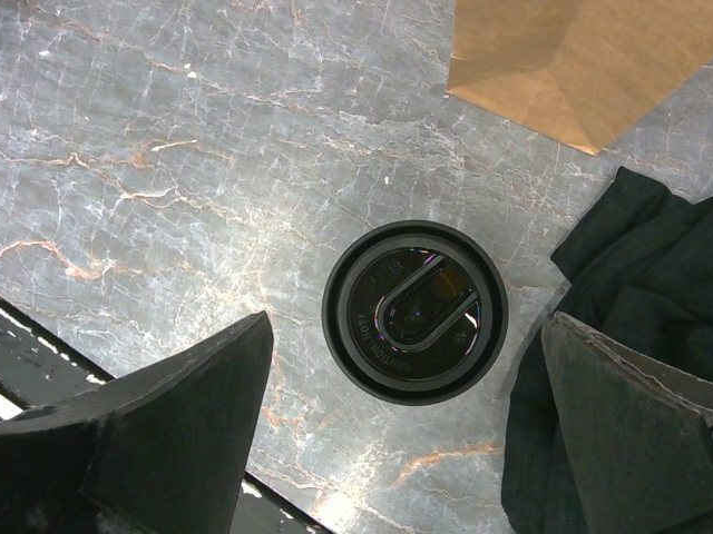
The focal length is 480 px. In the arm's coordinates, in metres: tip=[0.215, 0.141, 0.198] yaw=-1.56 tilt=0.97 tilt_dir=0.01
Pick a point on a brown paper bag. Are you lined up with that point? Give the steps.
Brown paper bag: at (565, 63)
Where the gripper would land if it went straight down: (406, 317)
Gap right in the picture ≈ 0.086 m
Gap up in the picture ≈ 0.136 m
Picture right, in the arm's axes = (cos(yaw), sin(yaw)) = (cos(-1.56), sin(-1.56)) = (0.011, -1.000)
Picture up, in the arm's axes = (-sin(yaw), cos(yaw)) = (1.000, 0.011)
Move = gap right · picture right + gap up · picture up = 0.086 · (0.011, -1.000) + 0.136 · (1.000, 0.011) = (0.137, -0.085) m
Target = tip + move = (0.215, 0.141) + (0.137, -0.085) = (0.352, 0.056) m
Distance to move = √(0.137² + (-0.085)²) = 0.161 m
Lined up (within 0.02 m)? 0.161 ≥ 0.02, so no
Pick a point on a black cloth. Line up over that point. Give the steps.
Black cloth: at (700, 286)
Where the gripper would land if it went straight down: (406, 317)
Gap right in the picture ≈ 0.187 m
Gap up in the picture ≈ 0.017 m
Picture right, in the arm's axes = (cos(yaw), sin(yaw)) = (cos(-1.56), sin(-1.56)) = (0.011, -1.000)
Picture up, in the arm's axes = (-sin(yaw), cos(yaw)) = (1.000, 0.011)
Move = gap right · picture right + gap up · picture up = 0.187 · (0.011, -1.000) + 0.017 · (1.000, 0.011) = (0.019, -0.187) m
Target = tip + move = (0.215, 0.141) + (0.019, -0.187) = (0.234, -0.046) m
Distance to move = √(0.019² + (-0.187)²) = 0.188 m
Lined up before moving (within 0.02 m)? 0.188 ≥ 0.02, so no
